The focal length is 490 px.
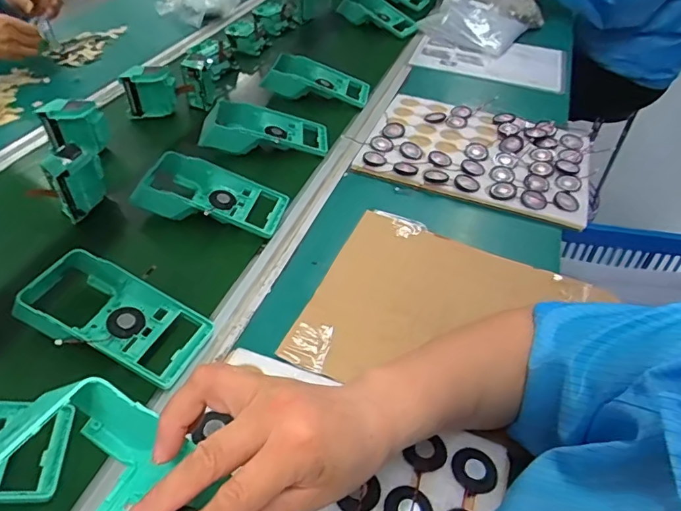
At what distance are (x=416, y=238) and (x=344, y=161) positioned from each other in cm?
20.7

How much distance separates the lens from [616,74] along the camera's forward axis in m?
1.349

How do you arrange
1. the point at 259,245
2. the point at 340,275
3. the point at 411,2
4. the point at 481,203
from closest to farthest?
the point at 340,275 < the point at 259,245 < the point at 481,203 < the point at 411,2

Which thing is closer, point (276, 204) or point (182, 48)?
point (276, 204)

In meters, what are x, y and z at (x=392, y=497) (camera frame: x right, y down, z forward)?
(0.038, 0.176, 0.355)

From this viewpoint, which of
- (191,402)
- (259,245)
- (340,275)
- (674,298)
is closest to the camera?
(191,402)

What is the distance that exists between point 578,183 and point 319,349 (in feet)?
1.565

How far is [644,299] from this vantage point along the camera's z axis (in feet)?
3.419

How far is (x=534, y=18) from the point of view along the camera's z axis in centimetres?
119.5

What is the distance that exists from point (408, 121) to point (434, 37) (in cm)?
43.3

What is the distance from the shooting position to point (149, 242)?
2.121 feet

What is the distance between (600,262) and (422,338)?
698 mm

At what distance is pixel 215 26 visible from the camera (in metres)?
1.202

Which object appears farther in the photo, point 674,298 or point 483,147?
point 674,298

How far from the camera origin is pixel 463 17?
1.138 m

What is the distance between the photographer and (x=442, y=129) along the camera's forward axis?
31.98 inches

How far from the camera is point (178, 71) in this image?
83.0cm

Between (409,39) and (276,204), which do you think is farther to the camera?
(409,39)

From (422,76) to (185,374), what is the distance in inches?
33.22

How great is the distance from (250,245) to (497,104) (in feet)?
1.902

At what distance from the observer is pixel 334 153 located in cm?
77.7

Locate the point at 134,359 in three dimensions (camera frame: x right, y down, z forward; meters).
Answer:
(-0.192, 0.097, 0.456)

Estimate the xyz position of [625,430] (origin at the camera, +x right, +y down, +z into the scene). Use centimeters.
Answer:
(15.1, 9.3, 26.0)
